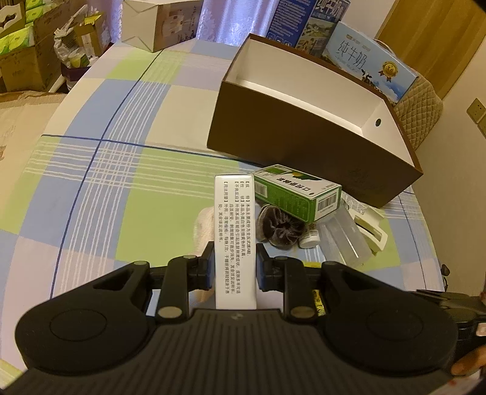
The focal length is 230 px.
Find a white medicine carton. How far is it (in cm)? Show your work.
Position in the image: (234, 240)
Endpoints: (214, 242), (255, 241)
Apparent size = √((255 - 214)² + (242 - 241)²) = 41 px
Real size ≈ 2.4 cm
Distance from the camera = focal length × real size / apparent size = 230 × 2.4 / 41 = 13.5 cm
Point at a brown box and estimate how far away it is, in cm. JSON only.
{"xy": [303, 152], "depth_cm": 30.5}
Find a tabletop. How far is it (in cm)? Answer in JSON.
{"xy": [121, 182], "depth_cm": 27.2}
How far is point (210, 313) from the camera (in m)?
0.061
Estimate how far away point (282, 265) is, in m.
0.104
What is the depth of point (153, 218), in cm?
25.9
